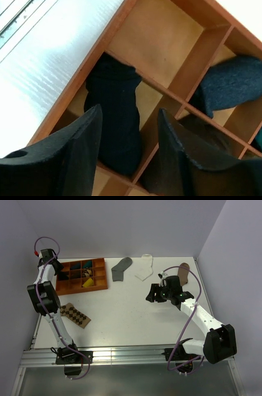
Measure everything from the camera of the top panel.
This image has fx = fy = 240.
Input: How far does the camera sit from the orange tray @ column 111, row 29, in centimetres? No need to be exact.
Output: About 18 cm
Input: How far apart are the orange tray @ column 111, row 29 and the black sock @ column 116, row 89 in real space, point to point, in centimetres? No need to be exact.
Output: About 5 cm
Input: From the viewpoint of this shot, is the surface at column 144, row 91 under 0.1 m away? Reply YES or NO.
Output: NO
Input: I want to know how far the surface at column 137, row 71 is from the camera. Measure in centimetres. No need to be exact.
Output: About 20 cm
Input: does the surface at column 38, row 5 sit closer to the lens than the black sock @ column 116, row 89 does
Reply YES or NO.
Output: NO
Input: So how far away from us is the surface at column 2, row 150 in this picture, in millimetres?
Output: About 222 mm
